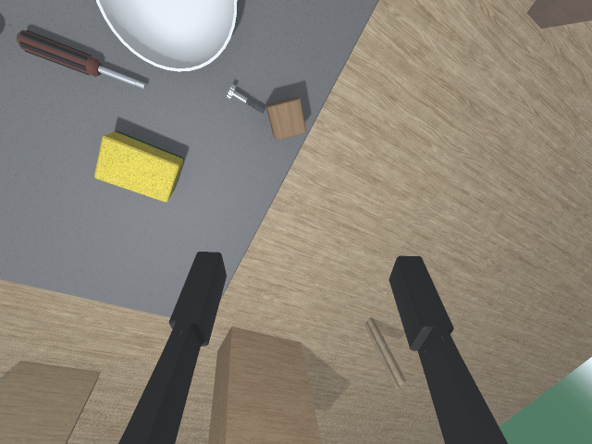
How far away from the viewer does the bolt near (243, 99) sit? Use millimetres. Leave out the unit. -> 360
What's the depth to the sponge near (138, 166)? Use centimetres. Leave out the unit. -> 35.2
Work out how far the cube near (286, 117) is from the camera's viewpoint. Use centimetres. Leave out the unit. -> 35.1
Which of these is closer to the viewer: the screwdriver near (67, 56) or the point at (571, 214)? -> screwdriver near (67, 56)
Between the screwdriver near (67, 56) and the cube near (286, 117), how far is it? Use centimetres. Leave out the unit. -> 25.3
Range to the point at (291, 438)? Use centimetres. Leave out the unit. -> 142.8
